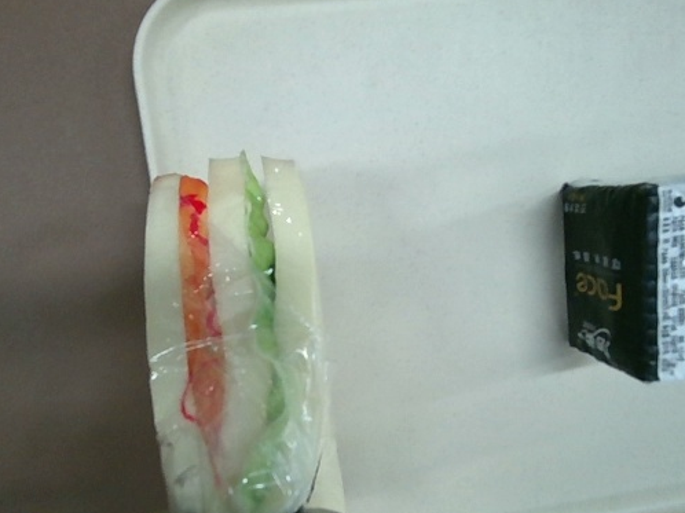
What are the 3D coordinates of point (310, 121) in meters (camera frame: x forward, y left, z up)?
(0.225, 0.014, 0.056)

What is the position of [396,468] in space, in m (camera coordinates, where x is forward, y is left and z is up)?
(0.246, -0.025, -0.099)

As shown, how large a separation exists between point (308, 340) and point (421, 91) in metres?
0.147

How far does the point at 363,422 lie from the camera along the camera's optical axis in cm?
24.2

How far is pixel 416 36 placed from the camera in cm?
22.8

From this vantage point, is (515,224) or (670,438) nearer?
(515,224)

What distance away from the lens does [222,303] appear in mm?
119

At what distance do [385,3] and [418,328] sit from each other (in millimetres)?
139

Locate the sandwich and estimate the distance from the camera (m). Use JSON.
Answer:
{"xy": [233, 354], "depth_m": 0.115}

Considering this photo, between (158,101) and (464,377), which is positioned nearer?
(158,101)

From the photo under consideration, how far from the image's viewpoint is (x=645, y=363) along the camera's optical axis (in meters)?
0.194

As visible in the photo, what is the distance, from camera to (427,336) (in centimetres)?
24.2

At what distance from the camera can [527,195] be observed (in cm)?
24.2

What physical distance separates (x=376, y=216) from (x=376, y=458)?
0.112 metres

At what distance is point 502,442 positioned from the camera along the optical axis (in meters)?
0.253

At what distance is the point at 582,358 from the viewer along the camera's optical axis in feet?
0.833

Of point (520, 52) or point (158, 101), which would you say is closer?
point (158, 101)

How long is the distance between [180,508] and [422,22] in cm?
20.5
